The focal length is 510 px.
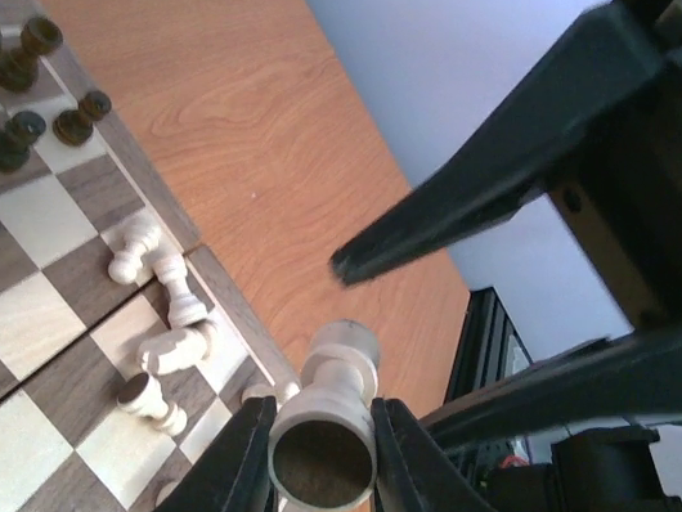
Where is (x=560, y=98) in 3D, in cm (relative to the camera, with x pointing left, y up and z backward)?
(-4.4, 3.1, -10.1)

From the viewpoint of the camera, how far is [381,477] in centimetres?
7.7

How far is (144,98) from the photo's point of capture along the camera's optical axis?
0.951 ft

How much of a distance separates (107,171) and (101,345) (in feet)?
0.259

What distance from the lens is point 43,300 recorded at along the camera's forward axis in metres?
0.177

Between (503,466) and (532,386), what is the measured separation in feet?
1.416

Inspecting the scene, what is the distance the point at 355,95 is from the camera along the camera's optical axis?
0.556 meters

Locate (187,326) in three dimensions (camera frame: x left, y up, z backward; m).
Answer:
(0.065, -0.030, -0.212)

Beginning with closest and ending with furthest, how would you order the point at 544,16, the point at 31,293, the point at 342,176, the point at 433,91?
the point at 31,293, the point at 342,176, the point at 544,16, the point at 433,91

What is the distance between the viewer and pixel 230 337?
24.6 centimetres

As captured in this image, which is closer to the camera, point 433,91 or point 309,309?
point 309,309

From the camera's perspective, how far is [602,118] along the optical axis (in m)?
0.104

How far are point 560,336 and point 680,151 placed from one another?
2.136 feet

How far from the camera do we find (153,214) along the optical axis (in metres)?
0.232

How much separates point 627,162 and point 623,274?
28 millimetres

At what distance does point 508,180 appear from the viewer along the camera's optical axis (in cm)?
10.5

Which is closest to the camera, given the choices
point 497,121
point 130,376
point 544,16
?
point 497,121

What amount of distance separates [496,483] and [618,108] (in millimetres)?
392

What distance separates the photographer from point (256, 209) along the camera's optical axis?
1.115 feet

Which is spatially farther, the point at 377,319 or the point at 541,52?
the point at 541,52

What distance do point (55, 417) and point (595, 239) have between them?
17.9cm

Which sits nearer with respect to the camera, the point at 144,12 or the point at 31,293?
the point at 31,293

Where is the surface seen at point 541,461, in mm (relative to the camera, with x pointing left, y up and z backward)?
(-227, -233, -581)
